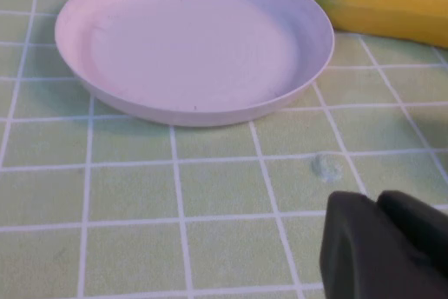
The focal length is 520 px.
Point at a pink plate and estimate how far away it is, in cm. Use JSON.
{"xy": [192, 44], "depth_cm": 39.1}
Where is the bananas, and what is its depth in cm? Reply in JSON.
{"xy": [392, 9], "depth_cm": 38.3}
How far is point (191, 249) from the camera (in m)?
0.261
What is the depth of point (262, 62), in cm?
37.4
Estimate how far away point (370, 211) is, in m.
0.100
